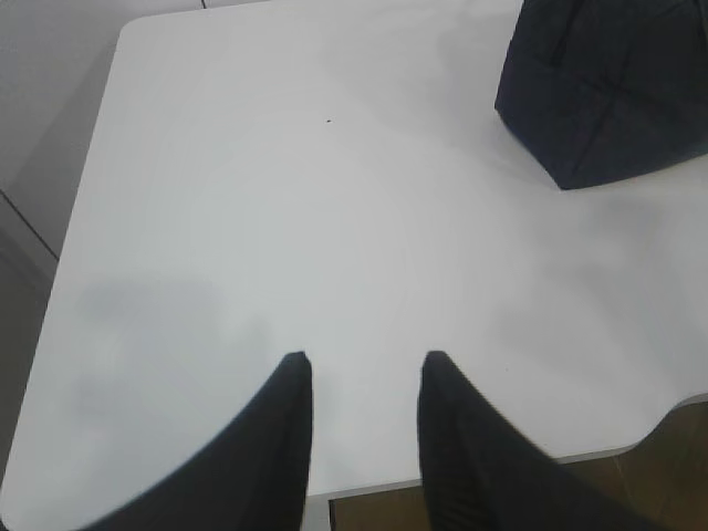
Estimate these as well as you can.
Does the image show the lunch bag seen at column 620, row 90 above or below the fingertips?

above

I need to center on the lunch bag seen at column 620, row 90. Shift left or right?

right

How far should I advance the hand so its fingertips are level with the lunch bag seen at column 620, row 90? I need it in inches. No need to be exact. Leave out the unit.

12

